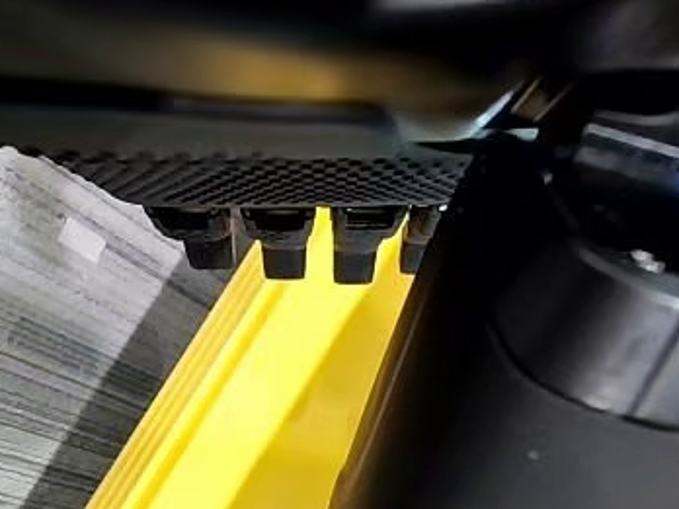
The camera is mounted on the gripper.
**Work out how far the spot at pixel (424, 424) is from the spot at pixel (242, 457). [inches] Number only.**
18.4

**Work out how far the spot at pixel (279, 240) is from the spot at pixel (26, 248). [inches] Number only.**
19.1

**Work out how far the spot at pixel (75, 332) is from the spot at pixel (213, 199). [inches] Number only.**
21.9

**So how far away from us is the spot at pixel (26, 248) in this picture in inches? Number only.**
21.6

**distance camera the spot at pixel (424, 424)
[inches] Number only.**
2.6

